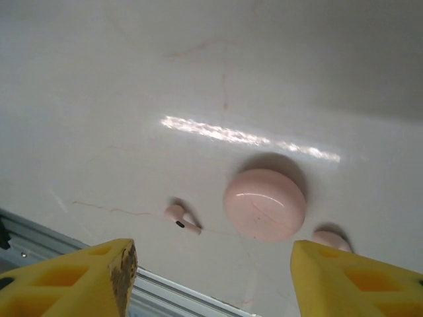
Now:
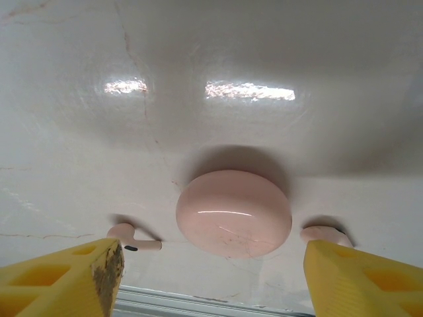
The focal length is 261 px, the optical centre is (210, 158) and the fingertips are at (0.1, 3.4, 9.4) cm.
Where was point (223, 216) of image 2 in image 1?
[258, 197]
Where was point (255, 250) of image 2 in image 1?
[275, 232]
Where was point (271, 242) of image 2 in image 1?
[288, 226]
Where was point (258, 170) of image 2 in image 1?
[288, 176]
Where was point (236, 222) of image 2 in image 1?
[266, 203]
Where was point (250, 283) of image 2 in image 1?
[261, 288]
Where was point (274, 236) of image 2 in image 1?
[291, 222]
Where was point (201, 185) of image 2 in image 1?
[246, 176]
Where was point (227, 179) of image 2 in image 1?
[265, 173]
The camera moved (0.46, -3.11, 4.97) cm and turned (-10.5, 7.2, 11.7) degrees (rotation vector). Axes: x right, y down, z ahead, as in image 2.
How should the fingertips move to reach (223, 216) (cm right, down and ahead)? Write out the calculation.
In image 1: (258, 197)
Lens distortion: small
Without the rotation = (258, 197) rotated by (10.5, -7.2, -11.7) degrees = (226, 142)
Parallax in y = 142 - 216 = -74 px
Pixels from centre = 142 - 158 = -16 px
Depth = (focal length · move down - pixels from centre · move ahead) / parallax = (261 · (-3.11) - (-16) · 4.97) / (-74) = (-811.71 - (-79.52)) / (-74) = -732.19 / (-74) = 9.9 cm
Right of the camera = (x - centre x) · depth / focal length = (223 - 210) · 9.9 / 261 = 0.5 cm
Down from the camera = (y - centre y) · depth / focal length = (216 - 158) · 9.9 / 261 = 2.2 cm
From the fingertips = (right, down, depth) - fingertips = (0.5, 2.2, 9.9) - (0.1, 3.4, 9.4) = (0.4, -1.2, 0.5) cm
Would closing now pinch that exact spot? maybe
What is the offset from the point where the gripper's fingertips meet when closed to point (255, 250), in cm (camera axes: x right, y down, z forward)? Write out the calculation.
In image 1: (275, 232)
Lens distortion: small
Without the rotation = (275, 232) rotated by (10.5, -7.2, -11.7) degrees = (248, 171)
Parallax in y = 171 - 250 = -79 px
Pixels from centre = 171 - 158 = 13 px
Depth = (focal length · move down - pixels from centre · move ahead) / parallax = (261 · (-3.11) - 13 · 4.97) / (-79) = (-811.71 - 64.61) / (-79) = -876.32 / (-79) = 11.1 cm
Right of the camera = (x - centre x) · depth / focal length = (255 - 210) · 11.1 / 261 = 1.9 cm
Down from the camera = (y - centre y) · depth / focal length = (250 - 158) · 11.1 / 261 = 3.9 cm
From the fingertips = (right, down, depth) - fingertips = (1.9, 3.9, 11.1) - (0.1, 3.4, 9.4) = (1.8, 0.5, 1.7) cm
Would closing now pinch that exact spot? maybe
